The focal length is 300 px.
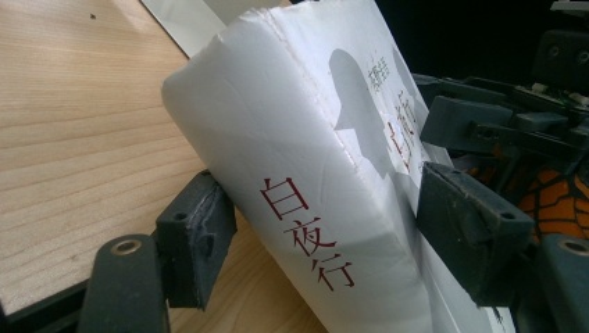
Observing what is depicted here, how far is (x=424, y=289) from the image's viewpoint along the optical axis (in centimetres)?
8.5

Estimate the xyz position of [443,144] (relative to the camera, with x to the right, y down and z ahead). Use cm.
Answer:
(7.5, -1.1, 15.0)

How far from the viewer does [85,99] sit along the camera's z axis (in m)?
0.161

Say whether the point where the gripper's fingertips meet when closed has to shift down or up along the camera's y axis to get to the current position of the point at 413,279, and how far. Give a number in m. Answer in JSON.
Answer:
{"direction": "down", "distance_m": 0.024}

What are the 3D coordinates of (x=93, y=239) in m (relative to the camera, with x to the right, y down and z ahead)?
(-0.083, 0.030, 0.123)

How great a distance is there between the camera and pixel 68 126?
0.146 m

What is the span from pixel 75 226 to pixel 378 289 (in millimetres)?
119

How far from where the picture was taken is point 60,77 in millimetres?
160

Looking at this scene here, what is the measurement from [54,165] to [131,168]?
3.1 cm

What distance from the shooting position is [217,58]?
0.068 meters

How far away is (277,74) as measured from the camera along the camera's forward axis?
2.70 inches

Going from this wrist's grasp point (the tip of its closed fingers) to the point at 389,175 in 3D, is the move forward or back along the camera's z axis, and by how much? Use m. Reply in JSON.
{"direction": "back", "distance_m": 0.022}

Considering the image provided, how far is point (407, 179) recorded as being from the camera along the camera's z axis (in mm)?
107

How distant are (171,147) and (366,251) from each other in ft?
0.451

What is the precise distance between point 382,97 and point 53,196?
142 mm

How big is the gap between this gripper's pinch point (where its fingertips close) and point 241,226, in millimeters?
72

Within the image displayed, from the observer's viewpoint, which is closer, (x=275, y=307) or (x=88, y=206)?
(x=88, y=206)

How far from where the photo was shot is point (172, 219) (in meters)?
0.067

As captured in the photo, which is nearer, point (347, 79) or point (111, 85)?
point (347, 79)

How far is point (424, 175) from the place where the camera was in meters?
0.094

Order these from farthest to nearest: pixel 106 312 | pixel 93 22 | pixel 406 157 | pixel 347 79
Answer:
pixel 93 22
pixel 406 157
pixel 347 79
pixel 106 312

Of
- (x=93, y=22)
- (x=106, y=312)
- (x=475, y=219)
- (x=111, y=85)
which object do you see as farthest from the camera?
(x=93, y=22)

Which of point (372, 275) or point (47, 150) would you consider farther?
point (47, 150)

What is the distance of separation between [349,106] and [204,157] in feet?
0.140

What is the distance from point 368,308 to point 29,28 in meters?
0.222

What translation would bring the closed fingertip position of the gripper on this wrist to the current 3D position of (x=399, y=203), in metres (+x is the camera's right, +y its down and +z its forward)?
(0.022, 0.004, -0.023)

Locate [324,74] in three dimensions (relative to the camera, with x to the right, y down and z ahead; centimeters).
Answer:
(0.8, -2.4, 7.9)
